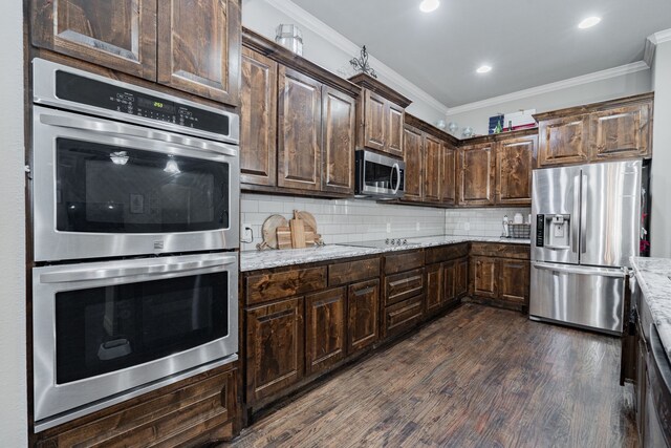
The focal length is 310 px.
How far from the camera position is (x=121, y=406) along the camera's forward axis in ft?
4.20

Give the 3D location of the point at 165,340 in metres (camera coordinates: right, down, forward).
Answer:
(-0.77, 0.53, 1.41)

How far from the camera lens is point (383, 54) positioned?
11.7ft

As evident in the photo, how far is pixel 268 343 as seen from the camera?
6.14 ft

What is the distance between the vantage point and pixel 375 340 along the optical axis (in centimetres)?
270

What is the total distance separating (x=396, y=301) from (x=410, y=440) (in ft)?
4.35

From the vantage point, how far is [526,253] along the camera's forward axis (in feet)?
13.0

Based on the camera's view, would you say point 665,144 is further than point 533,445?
Yes

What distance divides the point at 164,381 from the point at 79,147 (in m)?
1.03

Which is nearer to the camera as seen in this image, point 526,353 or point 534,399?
point 534,399

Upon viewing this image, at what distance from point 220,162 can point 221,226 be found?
32 cm

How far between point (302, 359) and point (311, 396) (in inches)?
11.1

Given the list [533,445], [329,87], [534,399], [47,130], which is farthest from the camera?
[329,87]

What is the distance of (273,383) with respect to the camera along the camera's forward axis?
1.89m

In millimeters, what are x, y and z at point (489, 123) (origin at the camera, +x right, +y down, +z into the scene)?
(2371, -1554, 4816)

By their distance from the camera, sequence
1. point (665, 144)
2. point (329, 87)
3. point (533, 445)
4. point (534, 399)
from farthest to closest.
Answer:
point (665, 144)
point (329, 87)
point (534, 399)
point (533, 445)

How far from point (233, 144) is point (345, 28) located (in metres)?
2.17

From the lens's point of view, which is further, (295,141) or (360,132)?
(360,132)

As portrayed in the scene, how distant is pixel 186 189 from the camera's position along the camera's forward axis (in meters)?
1.46

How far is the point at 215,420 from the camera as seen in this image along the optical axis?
1.58 m

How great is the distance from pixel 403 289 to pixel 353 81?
2020 mm

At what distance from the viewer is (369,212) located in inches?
147

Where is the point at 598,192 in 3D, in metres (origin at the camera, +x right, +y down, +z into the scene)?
(2.79, -0.33, 3.32)
